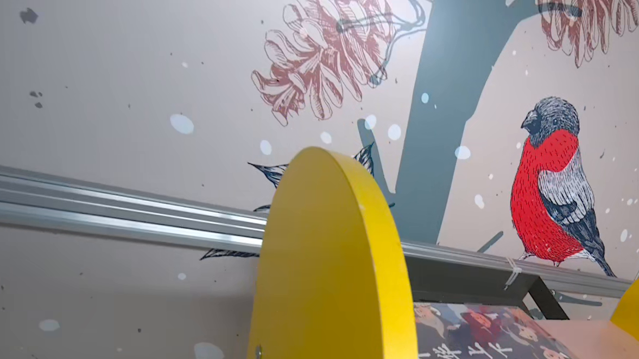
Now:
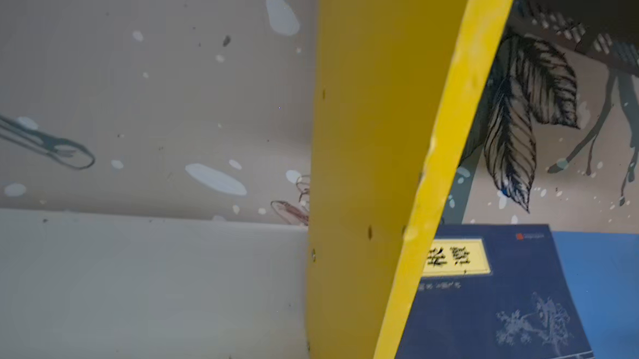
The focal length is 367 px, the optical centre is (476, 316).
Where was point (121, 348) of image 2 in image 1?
out of view
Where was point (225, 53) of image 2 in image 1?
out of view
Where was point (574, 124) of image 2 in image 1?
hidden
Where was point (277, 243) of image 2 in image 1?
out of view
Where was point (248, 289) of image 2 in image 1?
out of view
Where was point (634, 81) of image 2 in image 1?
hidden
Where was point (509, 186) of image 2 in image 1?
out of view
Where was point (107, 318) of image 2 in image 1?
out of view
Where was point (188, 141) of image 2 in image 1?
out of view
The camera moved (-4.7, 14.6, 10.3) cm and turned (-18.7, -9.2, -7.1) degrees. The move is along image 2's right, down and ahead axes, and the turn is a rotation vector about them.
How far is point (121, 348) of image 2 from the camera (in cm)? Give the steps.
In image 1: out of view, so can't triangulate
Depth by eye ≈ 35.6 cm
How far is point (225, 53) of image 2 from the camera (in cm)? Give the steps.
In image 1: out of view, so can't triangulate
Depth by eye ≈ 39.1 cm
